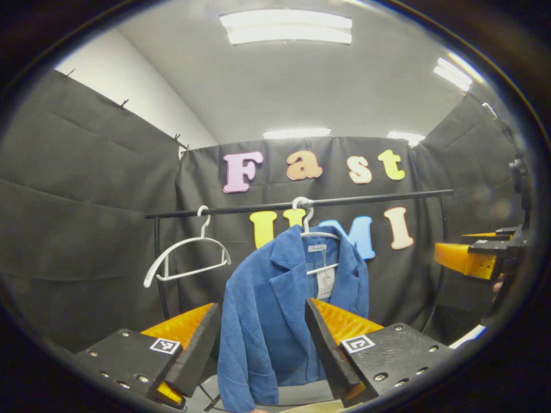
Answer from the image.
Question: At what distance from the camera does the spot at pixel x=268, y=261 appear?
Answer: 366 millimeters

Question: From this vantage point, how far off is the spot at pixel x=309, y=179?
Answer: 1269 millimeters

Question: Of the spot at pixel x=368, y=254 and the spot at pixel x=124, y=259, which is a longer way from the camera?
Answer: the spot at pixel x=368, y=254

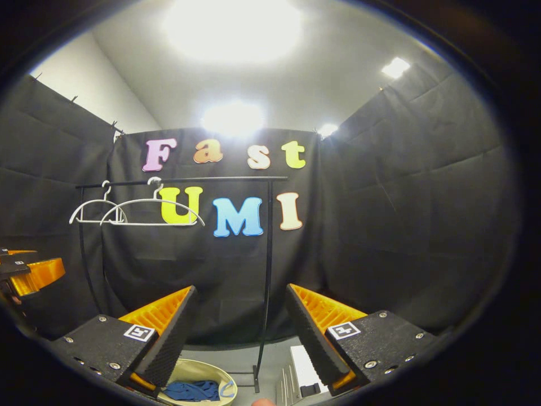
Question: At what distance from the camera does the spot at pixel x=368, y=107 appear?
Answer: 884 millimeters

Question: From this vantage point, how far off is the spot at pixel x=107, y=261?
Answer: 822 millimeters

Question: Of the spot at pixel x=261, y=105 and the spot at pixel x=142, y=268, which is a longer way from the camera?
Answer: the spot at pixel x=261, y=105

